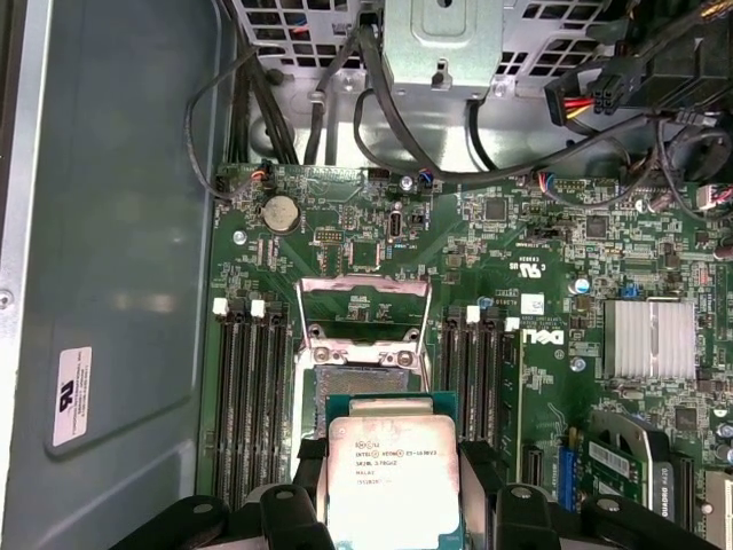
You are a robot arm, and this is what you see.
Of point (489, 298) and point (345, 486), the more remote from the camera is point (489, 298).
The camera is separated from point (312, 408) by 25.3 cm.
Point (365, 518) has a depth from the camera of 13.7 cm.
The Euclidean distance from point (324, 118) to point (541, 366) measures 19.6 cm.
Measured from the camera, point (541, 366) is 25.4 cm away.
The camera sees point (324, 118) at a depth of 28.1 cm.
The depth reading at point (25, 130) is 11.4 cm.
